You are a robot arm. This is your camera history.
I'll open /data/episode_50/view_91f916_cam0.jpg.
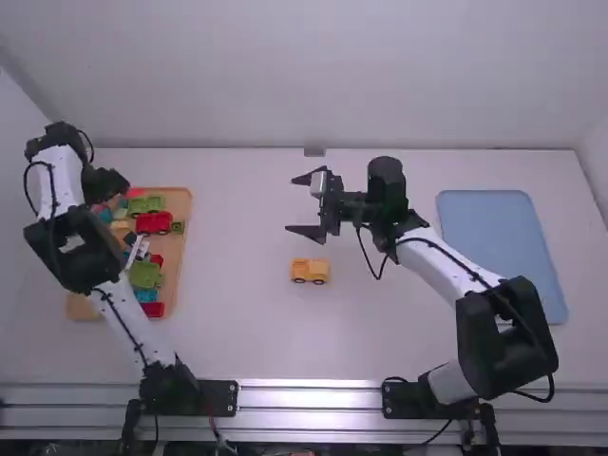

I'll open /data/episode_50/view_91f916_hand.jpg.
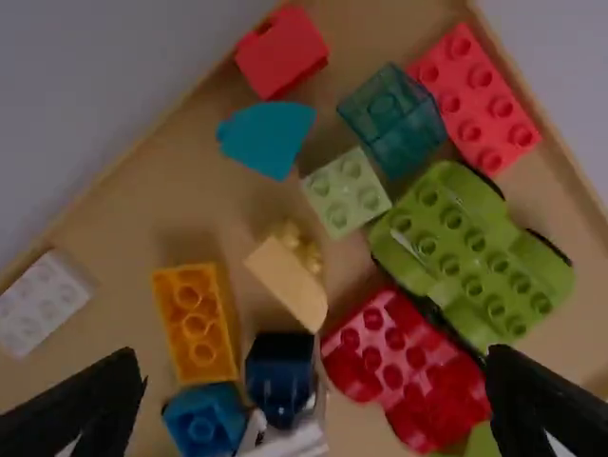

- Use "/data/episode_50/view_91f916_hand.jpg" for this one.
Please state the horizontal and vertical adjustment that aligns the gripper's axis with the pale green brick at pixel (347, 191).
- 16 mm to the right and 14 mm up should do it.
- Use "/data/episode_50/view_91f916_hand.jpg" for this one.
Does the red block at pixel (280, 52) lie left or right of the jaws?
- From what I can see, left.
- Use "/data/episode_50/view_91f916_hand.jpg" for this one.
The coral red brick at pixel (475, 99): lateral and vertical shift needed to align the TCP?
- 72 mm to the right and 53 mm up to line up with the coral red brick at pixel (475, 99).
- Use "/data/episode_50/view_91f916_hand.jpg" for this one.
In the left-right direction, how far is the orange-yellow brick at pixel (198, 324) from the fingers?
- Estimate: 59 mm to the left.
